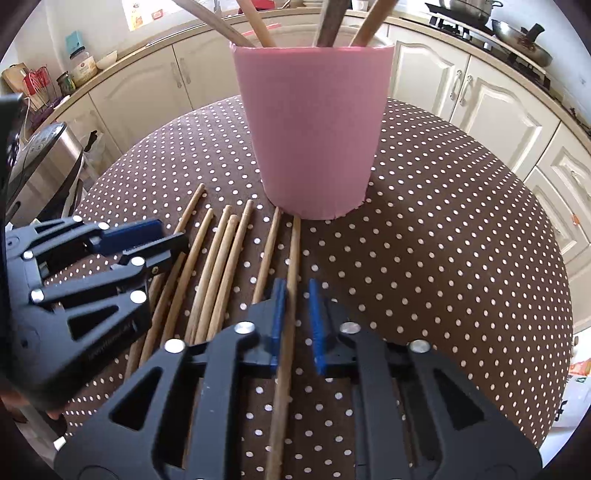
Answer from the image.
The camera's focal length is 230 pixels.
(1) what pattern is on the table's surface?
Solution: White polka dots on brown.
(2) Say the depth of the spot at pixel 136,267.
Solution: around 9.4 cm
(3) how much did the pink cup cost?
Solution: Can't tell its price from the photo.
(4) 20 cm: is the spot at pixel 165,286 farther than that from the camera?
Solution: nope
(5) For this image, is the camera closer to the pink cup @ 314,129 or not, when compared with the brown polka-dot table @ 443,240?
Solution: yep
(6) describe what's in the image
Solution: A gripper's dark jaws reach over a round table in a kitchen, where several thin wooden sticks lie near a pink cup holding more sticks.
